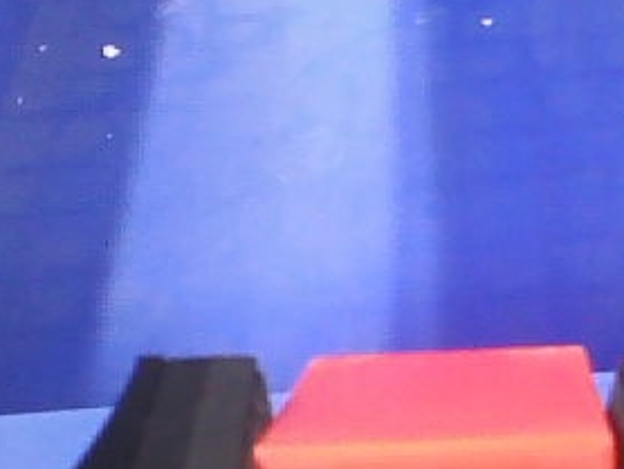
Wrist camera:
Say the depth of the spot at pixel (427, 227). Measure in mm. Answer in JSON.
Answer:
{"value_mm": 459}
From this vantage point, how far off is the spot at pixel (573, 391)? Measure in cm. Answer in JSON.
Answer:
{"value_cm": 11.0}
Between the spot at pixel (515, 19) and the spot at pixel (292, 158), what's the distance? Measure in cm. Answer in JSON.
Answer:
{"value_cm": 13.4}
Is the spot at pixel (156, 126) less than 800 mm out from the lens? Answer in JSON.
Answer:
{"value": true}
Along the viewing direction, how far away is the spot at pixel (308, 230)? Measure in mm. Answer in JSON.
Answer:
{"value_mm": 468}
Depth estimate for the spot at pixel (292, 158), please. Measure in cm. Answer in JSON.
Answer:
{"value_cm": 49.5}
